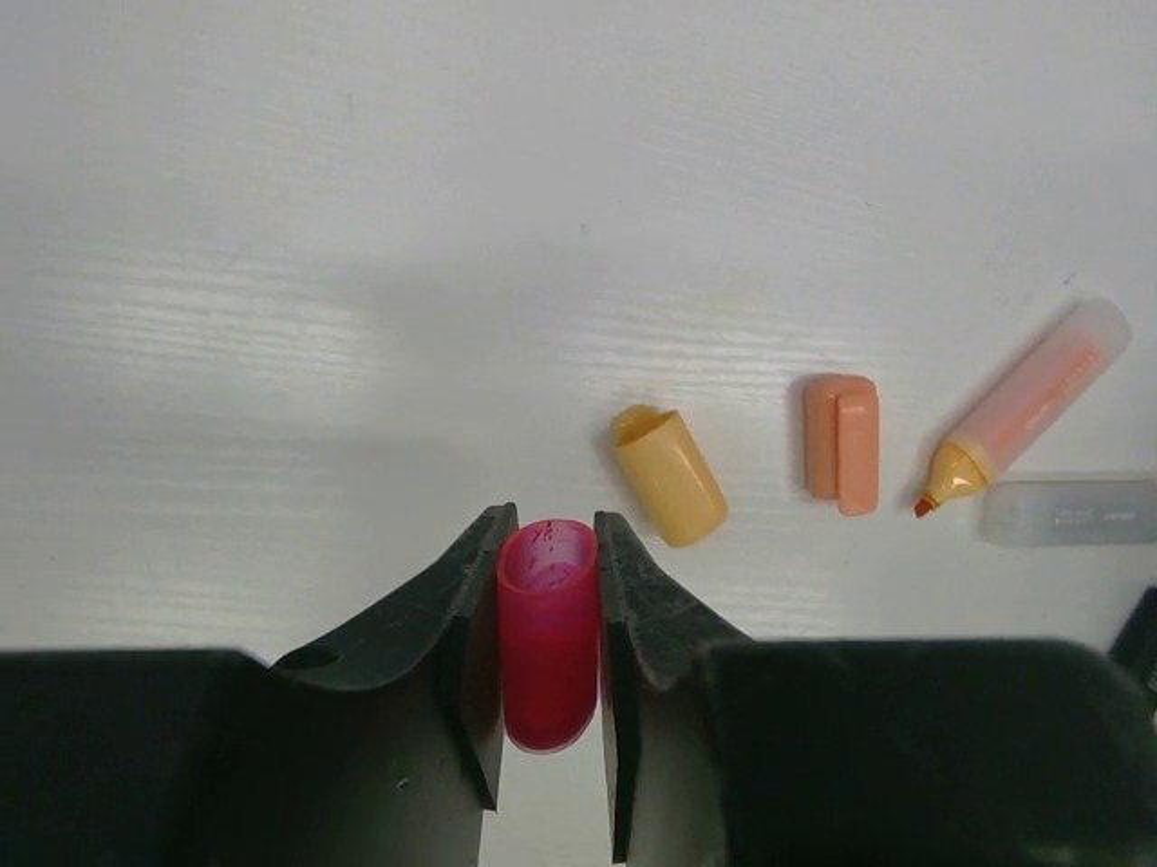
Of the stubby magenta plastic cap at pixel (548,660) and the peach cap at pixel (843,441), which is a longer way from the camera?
peach cap
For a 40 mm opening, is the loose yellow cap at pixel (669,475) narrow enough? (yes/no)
Yes.
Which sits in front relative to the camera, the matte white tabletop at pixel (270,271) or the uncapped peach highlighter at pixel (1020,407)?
matte white tabletop
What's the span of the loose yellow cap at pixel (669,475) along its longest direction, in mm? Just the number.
47
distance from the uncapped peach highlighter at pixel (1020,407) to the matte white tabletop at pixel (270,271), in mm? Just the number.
248
